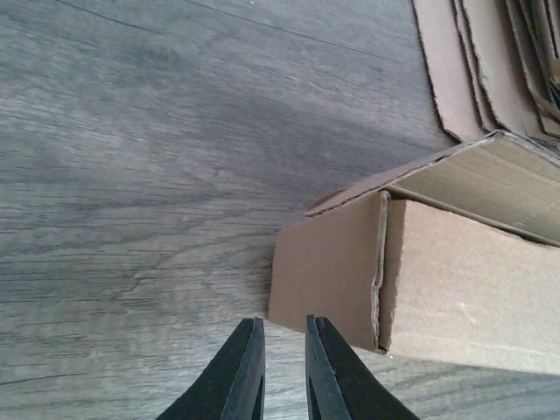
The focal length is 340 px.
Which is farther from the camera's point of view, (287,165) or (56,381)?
(287,165)

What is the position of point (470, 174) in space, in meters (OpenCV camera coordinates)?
(0.059, -0.012, 0.107)

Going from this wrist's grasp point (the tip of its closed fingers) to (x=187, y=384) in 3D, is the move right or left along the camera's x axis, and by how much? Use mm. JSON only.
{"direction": "left", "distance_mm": 46}

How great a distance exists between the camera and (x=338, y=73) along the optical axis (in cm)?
26.3

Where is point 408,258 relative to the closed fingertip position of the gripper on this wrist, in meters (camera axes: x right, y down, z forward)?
(0.038, -0.021, 0.010)

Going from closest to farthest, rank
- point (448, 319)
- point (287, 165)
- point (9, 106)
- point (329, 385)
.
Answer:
point (329, 385) < point (448, 319) < point (9, 106) < point (287, 165)

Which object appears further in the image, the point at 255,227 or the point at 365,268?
the point at 255,227

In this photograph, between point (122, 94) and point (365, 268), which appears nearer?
point (365, 268)

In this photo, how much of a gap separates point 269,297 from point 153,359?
6.5 cm

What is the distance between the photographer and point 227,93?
0.715 feet

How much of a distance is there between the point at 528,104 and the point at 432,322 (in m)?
0.339

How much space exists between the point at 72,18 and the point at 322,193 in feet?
0.583

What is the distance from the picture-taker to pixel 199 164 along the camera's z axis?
0.197 meters

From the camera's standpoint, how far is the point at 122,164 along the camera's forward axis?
0.180 m

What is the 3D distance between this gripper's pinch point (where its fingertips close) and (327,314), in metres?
0.036

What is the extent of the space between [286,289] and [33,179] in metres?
0.132

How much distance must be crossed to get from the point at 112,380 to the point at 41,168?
0.346 ft

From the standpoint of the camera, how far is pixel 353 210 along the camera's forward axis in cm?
12.4

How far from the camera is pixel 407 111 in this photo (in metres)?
0.281

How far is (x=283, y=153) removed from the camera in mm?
222

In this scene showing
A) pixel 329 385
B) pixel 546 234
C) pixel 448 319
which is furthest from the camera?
pixel 546 234

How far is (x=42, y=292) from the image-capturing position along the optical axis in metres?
0.151

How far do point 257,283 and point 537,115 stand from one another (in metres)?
0.339

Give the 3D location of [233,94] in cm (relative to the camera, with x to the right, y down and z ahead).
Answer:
(-3.2, -7.6, 21.9)

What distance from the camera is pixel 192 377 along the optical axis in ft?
0.539

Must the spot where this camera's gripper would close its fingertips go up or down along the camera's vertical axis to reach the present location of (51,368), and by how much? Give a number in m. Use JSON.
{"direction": "down", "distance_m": 0.032}

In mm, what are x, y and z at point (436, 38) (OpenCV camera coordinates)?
(145, -166, 322)
